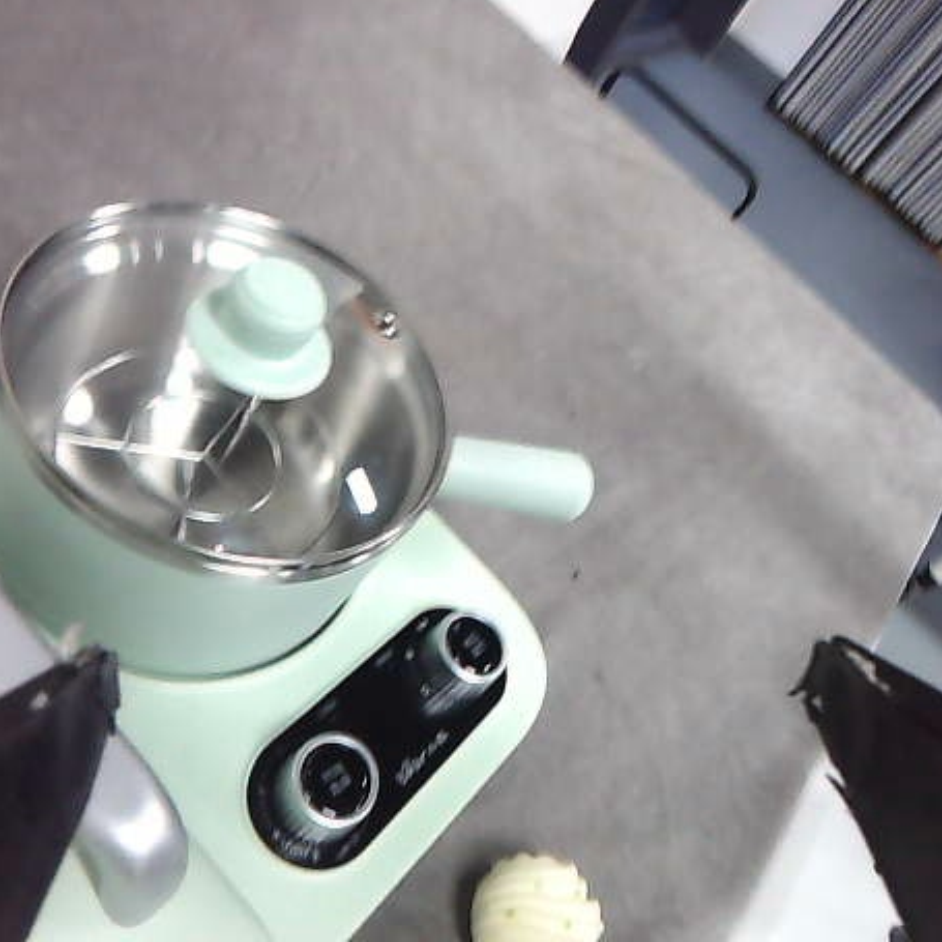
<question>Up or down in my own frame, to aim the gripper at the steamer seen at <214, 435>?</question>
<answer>Down.</answer>
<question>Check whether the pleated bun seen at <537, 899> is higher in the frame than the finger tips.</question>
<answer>Nope.</answer>
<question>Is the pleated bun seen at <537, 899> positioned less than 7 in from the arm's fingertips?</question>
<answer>Nope.</answer>
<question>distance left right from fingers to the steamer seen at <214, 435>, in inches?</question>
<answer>Left 4 in.</answer>
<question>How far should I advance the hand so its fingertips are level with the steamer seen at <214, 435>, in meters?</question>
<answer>0.23 m.</answer>
